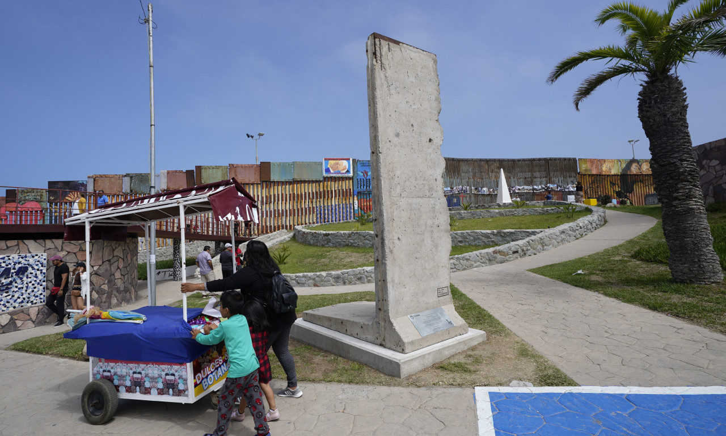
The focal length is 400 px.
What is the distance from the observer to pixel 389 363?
15.7 ft

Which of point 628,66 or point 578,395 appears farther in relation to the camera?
point 628,66

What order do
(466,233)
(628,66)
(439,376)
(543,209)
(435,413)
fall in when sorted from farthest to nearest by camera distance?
(543,209)
(466,233)
(628,66)
(439,376)
(435,413)

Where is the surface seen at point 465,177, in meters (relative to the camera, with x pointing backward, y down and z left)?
(-30.48, -3.08, -7.82)

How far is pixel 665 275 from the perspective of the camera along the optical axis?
8.68 m

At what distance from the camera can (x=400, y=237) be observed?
528 centimetres

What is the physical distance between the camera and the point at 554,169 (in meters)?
31.0

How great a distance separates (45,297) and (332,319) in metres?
9.06

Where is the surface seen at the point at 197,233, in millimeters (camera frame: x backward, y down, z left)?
(-18922, 709, 7800)

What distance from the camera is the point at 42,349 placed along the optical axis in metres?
7.16

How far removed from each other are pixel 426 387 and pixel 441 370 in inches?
19.8

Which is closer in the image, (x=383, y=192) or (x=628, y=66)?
(x=383, y=192)

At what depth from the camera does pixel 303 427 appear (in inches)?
146

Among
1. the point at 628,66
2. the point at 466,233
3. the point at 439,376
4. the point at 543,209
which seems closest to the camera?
the point at 439,376

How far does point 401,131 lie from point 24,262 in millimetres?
10420

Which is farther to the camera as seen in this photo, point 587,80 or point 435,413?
point 587,80

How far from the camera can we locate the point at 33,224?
10.2m

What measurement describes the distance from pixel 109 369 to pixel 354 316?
3084 mm

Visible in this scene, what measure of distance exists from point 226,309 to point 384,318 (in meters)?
2.15

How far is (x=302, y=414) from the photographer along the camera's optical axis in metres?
3.99

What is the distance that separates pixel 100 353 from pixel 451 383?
12.2 ft

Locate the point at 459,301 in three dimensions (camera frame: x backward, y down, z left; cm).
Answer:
(-820, 171, -198)

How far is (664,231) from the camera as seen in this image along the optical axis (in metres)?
8.37
